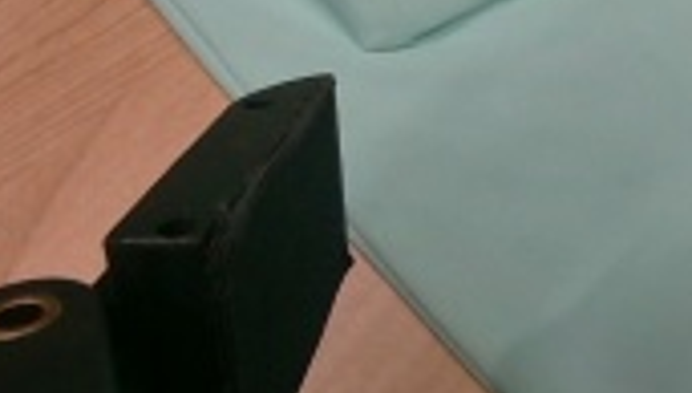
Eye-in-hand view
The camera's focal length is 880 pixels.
(1) Which lies at the greater depth: pixel 507,241 or pixel 309,50?
Solution: Pixel 309,50
(2) Pixel 592,87 vs pixel 143,26, which is nearer the lens?
Solution: Pixel 592,87
(3) Measure the straight-line distance from pixel 507,241 to pixel 143,26.
Solution: About 3.3 in
(4) How far back from the lens is pixel 459,322?
Solution: About 5.6 in
